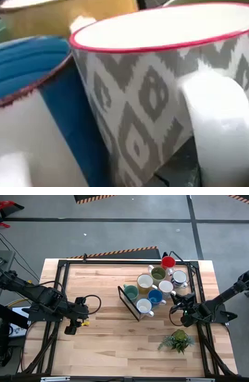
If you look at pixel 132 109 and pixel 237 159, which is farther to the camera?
pixel 132 109

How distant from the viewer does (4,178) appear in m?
0.113

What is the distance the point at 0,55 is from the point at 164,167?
137 mm

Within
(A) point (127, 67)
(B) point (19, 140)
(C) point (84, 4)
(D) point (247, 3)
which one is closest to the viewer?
(A) point (127, 67)

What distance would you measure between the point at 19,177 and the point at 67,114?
30 mm

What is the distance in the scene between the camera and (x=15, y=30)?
0.208m

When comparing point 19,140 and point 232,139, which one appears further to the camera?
point 19,140

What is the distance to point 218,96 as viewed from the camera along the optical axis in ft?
0.276

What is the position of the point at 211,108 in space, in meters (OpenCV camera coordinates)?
(0.024, 0.004, 0.082)

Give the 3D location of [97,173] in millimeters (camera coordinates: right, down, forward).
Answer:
(-12, 39, 153)

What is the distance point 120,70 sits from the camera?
10.2cm

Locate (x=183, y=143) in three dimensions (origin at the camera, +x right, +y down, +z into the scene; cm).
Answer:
(2.1, 1.8, 10.5)

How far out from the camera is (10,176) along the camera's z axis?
11.4 centimetres

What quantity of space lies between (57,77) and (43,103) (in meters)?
0.012

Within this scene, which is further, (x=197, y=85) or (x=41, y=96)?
(x=41, y=96)

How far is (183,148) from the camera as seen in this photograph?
9.1 cm

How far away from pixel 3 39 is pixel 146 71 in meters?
0.184

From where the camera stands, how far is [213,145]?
0.079m

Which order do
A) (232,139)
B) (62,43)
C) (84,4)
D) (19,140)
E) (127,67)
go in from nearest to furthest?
(232,139), (127,67), (19,140), (62,43), (84,4)

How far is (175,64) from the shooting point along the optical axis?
9.4 centimetres

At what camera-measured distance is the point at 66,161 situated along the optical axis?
0.444 ft

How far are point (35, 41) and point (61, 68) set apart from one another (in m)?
0.057
